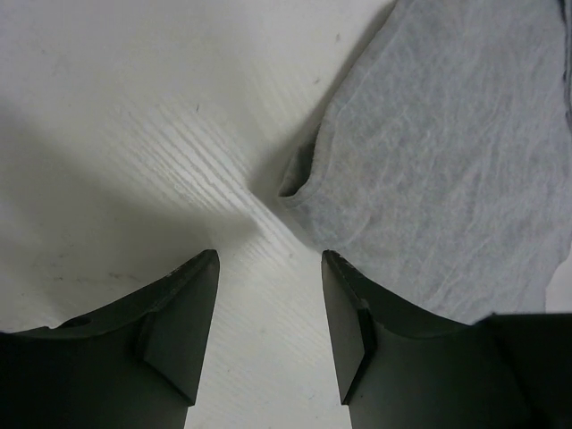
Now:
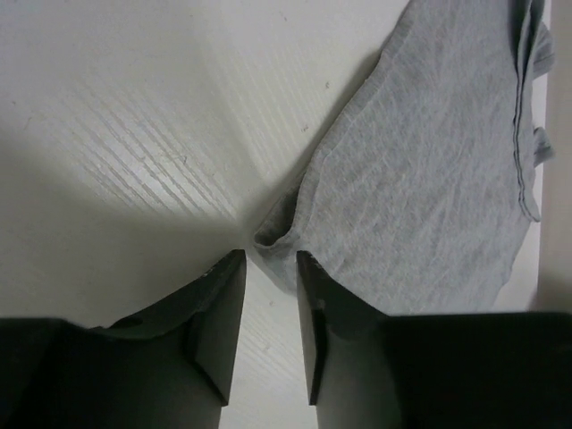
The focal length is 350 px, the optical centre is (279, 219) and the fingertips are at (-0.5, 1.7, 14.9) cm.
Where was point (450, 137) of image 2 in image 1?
[482, 92]
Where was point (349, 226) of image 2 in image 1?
[371, 182]
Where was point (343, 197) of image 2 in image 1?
[362, 152]
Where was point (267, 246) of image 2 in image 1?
[289, 196]
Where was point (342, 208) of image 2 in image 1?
[362, 163]
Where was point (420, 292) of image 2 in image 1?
[456, 260]
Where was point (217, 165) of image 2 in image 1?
[229, 115]
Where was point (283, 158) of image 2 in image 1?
[296, 110]
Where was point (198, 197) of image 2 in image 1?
[212, 144]
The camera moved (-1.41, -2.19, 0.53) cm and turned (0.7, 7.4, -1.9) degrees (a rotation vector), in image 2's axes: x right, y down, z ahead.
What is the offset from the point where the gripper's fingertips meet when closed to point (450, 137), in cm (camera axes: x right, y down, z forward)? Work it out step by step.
Same point in image 1: (482, 92)
Lens distortion: small
Corrected for the turn = (482, 92) rotated by (-0.7, -7.4, 1.9) degrees = (428, 110)
Parallax in y = 110 - 137 = -27 px
Pixels from centre = 110 - 219 = -109 px
Depth = (focal length × move down - pixels from centre × move ahead) / parallax = (350 × (-2.19) - (-109) × 0.53) / (-27) = (-766.5 - (-57.77)) / (-27) = -708.73 / (-27) = 26.2 cm
Right of the camera ≈ 13.0 cm
Down from the camera ≈ -6.2 cm
Offset = (right, down, depth) - fingertips = (13.0, -6.2, 26.2) - (-0.5, 1.7, 14.9) = (13.5, -7.9, 11.3) cm
Would the fingertips close on that exact spot? no
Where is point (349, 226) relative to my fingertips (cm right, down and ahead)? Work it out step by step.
Same point in image 1: (371, 182)
Lens distortion: small
Corrected for the turn = (371, 182) rotated by (-0.7, -7.4, 1.9) degrees = (325, 189)
Parallax in y = 189 - 226 = -37 px
Pixels from centre = 189 - 219 = -30 px
Depth = (focal length × move down - pixels from centre × move ahead) / parallax = (350 × (-2.19) - (-30) × 0.53) / (-37) = (-766.5 - (-15.9)) / (-37) = -750.6 / (-37) = 20.3 cm
Right of the camera = (x - centre x) × depth / focal length = (349 - 279) × 20.3 / 350 = 4.1 cm
Down from the camera = (y - centre y) × depth / focal length = (226 - 219) × 20.3 / 350 = 0.4 cm
Offset = (right, down, depth) - fingertips = (4.1, 0.4, 20.3) - (-0.5, 1.7, 14.9) = (4.6, -1.3, 5.4) cm
Would the fingertips close on that exact spot? no
